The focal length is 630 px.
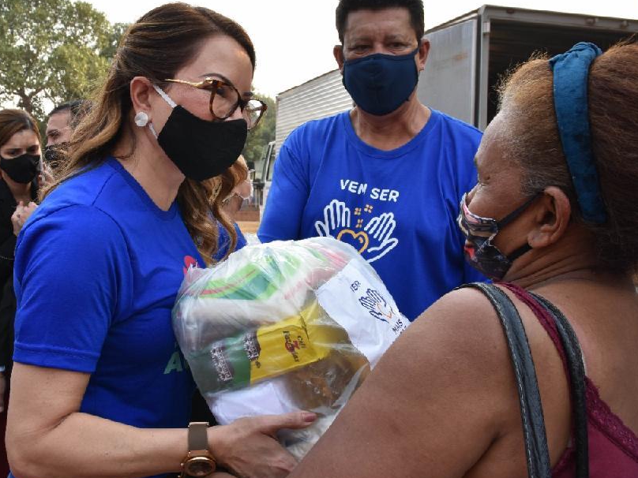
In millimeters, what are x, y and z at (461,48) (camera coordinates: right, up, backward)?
(1406, 1885, -6303)

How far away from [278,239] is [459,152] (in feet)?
2.57

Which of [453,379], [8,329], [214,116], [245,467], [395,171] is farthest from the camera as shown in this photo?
[8,329]

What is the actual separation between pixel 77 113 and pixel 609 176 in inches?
82.3

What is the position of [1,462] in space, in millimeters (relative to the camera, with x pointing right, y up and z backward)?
(-1708, -1206, -3375)

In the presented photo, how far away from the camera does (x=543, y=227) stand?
1.25 m

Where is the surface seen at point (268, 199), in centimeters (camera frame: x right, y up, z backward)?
(-21, 16, -264)

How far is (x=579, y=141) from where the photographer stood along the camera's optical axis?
3.71ft

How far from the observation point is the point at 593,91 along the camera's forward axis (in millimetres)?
1143

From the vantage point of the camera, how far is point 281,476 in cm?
137

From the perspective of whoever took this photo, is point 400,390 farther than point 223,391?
No

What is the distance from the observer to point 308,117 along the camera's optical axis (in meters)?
13.2

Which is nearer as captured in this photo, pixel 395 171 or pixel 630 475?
pixel 630 475

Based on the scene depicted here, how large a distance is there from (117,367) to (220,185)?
3.05 ft

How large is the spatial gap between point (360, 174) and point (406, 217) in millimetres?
278

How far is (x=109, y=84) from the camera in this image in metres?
1.81

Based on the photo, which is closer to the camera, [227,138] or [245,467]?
[245,467]

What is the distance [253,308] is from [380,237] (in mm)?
1069

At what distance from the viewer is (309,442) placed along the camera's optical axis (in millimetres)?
1416

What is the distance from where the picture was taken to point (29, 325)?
1.36 metres

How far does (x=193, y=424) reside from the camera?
4.78 feet

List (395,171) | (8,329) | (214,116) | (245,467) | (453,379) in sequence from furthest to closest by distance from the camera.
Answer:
(8,329)
(395,171)
(214,116)
(245,467)
(453,379)

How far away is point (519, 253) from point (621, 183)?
0.26m
